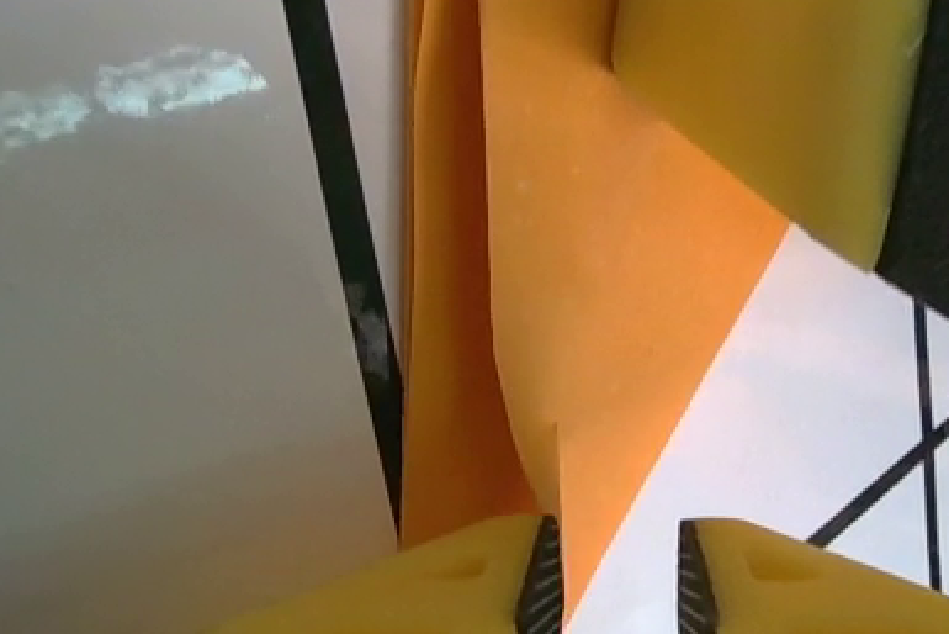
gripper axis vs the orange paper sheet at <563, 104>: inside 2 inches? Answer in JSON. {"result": true}
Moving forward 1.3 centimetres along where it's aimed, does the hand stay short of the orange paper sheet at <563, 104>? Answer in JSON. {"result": true}
